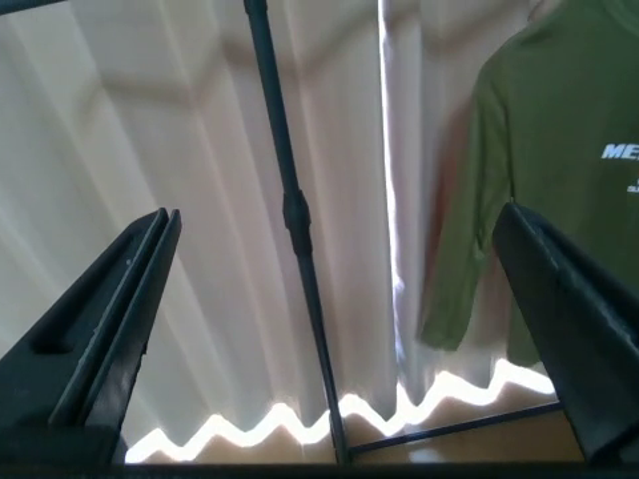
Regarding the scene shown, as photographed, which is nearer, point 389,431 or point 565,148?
point 565,148

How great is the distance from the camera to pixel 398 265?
863mm

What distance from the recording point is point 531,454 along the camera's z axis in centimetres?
104.5

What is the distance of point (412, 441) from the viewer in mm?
1107

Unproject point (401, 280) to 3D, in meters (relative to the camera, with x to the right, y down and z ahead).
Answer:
(0.162, 0.081, 0.887)

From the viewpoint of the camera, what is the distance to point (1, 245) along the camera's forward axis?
73.7 cm

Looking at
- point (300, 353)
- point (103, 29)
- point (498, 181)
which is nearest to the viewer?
point (103, 29)

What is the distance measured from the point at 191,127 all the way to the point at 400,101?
32.0cm

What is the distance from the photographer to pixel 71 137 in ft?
2.104

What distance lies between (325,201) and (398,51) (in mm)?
290

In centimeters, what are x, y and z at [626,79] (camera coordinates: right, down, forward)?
(33.1, -17.4, 48.0)

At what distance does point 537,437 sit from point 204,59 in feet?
3.647

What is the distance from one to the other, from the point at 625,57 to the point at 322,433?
1.034 m

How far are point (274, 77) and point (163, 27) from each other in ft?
0.784

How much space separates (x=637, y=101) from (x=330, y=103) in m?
0.381

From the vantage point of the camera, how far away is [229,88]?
59.7 centimetres

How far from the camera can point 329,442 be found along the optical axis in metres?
1.137

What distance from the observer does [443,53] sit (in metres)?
0.646

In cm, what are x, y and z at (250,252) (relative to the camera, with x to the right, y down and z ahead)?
(-13.0, 2.3, 80.9)

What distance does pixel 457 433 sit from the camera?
1.106m

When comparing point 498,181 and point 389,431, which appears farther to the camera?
point 389,431

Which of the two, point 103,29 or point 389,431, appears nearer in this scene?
point 103,29

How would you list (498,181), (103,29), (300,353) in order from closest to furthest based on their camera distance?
1. (103,29)
2. (498,181)
3. (300,353)
